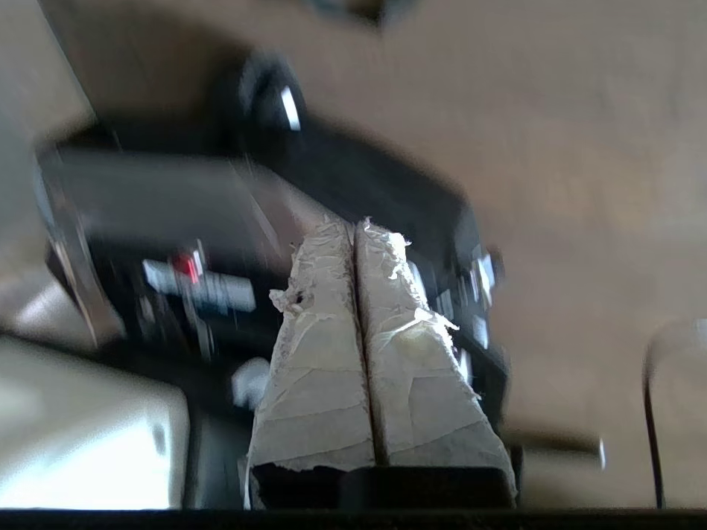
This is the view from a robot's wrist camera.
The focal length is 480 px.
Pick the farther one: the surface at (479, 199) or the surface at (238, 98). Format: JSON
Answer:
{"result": "surface at (479, 199)"}
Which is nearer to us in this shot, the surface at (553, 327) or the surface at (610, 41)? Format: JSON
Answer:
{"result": "surface at (610, 41)"}
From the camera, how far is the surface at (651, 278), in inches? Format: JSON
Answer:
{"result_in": 23.4}
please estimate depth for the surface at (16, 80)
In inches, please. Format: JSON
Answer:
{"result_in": 28.2}
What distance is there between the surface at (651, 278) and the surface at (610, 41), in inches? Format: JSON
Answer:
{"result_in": 11.2}
